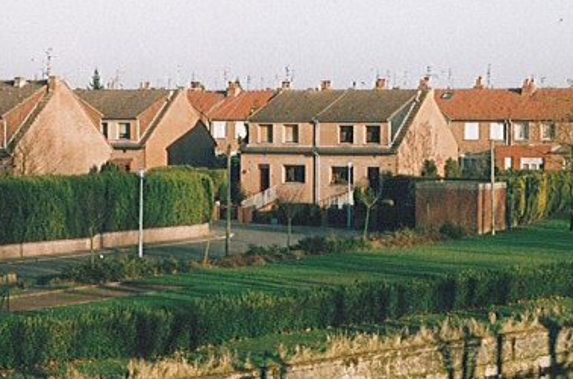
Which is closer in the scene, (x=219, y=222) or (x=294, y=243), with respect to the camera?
(x=294, y=243)

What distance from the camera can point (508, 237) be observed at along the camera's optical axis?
199 ft

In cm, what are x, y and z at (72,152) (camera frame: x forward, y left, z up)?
(7211, 1103, 191)

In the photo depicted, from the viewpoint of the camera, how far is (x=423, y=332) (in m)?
34.3

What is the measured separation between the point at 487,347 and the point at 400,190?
34.4 meters

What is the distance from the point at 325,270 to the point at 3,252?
12697mm

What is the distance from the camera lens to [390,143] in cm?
7384

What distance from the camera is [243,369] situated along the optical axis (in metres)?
29.2

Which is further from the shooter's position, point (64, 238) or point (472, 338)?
point (64, 238)

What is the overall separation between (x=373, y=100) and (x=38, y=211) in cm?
2852

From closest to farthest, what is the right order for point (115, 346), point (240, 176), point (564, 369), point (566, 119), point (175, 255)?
point (115, 346), point (564, 369), point (175, 255), point (566, 119), point (240, 176)

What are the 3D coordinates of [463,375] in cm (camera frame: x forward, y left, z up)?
(3325, -420, -441)

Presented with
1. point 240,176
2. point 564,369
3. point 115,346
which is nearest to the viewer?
point 115,346

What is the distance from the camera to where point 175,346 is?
31242 mm

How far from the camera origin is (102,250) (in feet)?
182

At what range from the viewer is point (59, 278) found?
43.0m

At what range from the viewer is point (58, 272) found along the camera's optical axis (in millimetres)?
46356

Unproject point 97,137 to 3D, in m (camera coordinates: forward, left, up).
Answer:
(74.68, 10.05, 2.78)

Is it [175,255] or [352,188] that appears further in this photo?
[352,188]

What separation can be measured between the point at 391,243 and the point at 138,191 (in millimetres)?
10726

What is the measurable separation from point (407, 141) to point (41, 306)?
39.3 meters

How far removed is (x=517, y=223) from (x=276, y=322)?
33.5m

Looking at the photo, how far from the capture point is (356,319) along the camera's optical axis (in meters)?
36.0
